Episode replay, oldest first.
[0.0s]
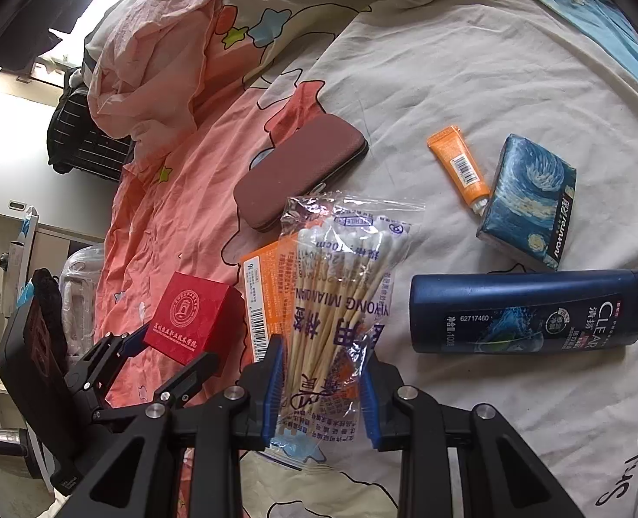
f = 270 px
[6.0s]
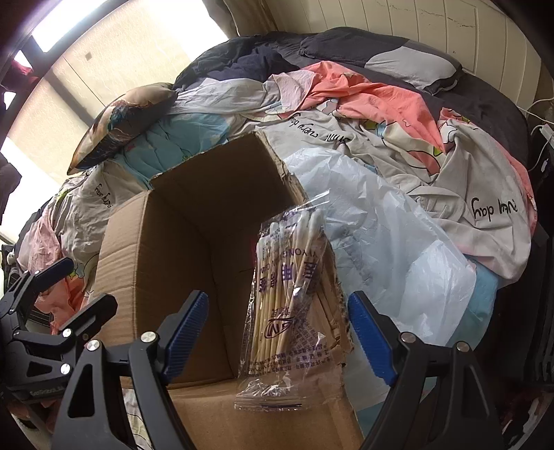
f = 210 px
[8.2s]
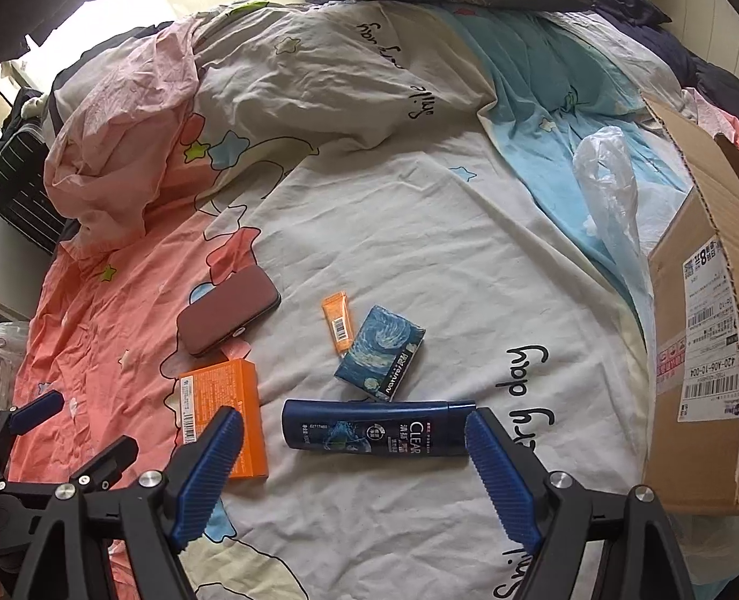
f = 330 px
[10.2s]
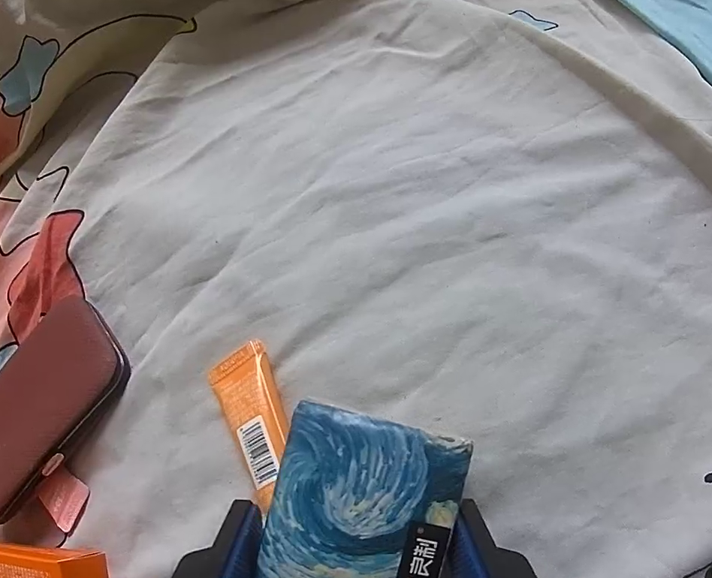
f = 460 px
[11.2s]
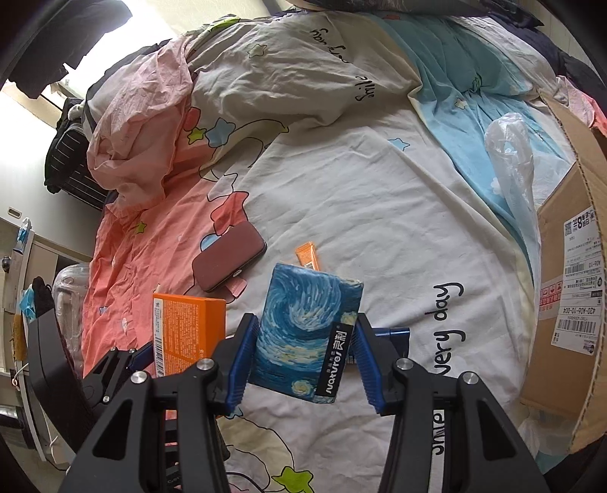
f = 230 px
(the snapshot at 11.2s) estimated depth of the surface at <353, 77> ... 26.3 cm
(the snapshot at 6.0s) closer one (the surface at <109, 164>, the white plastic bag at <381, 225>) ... the white plastic bag at <381, 225>
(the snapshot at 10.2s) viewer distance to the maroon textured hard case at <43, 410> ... 15.5 cm
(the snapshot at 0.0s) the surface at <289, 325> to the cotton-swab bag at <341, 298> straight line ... 2.5 cm
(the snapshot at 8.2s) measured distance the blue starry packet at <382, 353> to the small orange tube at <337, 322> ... 5.7 cm
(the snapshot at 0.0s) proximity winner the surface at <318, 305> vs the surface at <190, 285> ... the surface at <318, 305>
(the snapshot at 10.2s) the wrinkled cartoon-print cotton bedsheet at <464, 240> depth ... 14.8 cm
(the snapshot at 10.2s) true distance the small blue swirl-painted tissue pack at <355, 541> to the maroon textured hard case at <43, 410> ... 14.4 cm
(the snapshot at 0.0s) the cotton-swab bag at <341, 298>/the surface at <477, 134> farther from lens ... the surface at <477, 134>
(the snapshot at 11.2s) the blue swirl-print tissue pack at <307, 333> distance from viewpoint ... 10.3 cm
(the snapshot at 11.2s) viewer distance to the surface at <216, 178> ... 38.1 cm
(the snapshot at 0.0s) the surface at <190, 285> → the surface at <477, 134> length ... 23.7 cm
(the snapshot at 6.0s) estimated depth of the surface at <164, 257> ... 23.4 cm
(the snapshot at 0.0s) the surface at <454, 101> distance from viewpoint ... 14.7 cm
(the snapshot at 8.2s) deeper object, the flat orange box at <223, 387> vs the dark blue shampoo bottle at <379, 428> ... the flat orange box
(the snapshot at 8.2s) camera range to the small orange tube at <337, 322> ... 27.9 cm
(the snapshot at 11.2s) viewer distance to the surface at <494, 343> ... 17.6 cm
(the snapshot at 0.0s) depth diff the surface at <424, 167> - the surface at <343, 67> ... -4.9 cm
